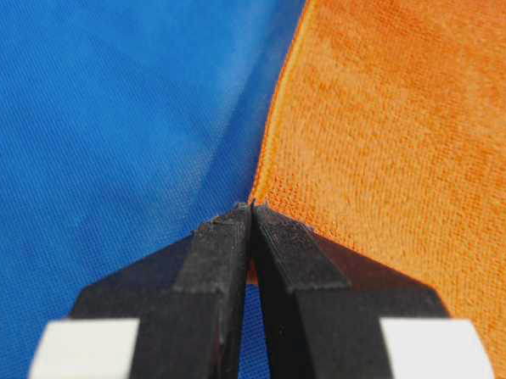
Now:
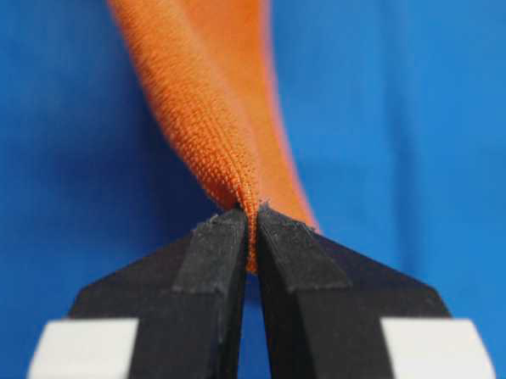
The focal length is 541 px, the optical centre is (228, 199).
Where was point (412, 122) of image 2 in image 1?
out of view
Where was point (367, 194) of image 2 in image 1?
out of view
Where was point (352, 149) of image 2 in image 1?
out of view
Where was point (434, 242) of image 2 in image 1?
out of view
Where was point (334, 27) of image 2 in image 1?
out of view
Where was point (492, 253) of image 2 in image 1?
out of view
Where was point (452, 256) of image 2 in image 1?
out of view
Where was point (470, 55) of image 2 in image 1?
out of view
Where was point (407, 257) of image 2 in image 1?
out of view
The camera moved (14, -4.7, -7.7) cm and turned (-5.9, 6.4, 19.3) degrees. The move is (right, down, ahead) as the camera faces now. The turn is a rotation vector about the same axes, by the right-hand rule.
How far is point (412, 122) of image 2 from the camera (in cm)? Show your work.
Match in image 1: out of view, so can't triangulate
Estimated depth ≈ 32.1 cm
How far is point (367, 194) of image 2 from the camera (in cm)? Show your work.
Match in image 1: out of view, so can't triangulate
Estimated depth ≈ 30.9 cm
